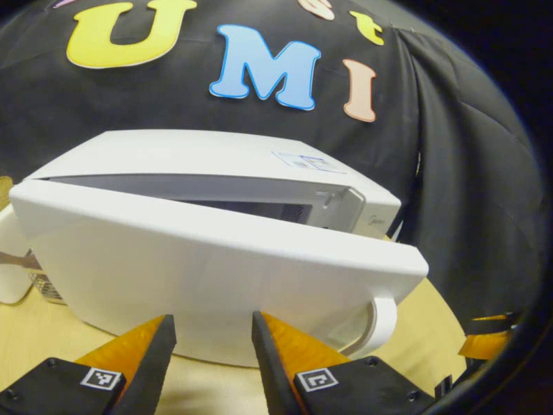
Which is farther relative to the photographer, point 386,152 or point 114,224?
point 386,152

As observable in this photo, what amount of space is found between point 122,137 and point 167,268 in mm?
287

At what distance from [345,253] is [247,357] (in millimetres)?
186

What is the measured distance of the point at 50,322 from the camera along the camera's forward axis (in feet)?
0.519

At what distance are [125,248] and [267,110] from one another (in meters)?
0.687

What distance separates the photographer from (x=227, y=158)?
23.0cm

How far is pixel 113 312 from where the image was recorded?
0.149 meters

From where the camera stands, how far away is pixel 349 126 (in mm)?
816

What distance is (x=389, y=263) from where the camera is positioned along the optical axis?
120mm

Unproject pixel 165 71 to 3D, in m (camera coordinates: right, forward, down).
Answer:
(-0.266, 0.454, -0.448)

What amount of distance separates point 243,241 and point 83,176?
0.154m

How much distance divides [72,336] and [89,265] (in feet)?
0.773

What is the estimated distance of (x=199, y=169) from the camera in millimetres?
183

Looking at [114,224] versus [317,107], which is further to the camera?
[317,107]

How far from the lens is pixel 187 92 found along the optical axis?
1.718 feet

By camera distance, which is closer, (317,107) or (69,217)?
(69,217)

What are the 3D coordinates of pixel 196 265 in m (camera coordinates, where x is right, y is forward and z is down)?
(-0.042, 0.109, 0.036)

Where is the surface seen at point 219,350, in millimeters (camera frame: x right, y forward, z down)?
(-48, 180, 168)

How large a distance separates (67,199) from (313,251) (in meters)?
0.149

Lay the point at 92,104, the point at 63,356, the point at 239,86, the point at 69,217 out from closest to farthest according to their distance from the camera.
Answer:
the point at 69,217 < the point at 63,356 < the point at 92,104 < the point at 239,86

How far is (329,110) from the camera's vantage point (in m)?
0.751

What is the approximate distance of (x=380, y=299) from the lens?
131mm

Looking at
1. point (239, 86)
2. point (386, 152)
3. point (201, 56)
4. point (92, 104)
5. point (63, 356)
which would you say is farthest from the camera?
point (386, 152)
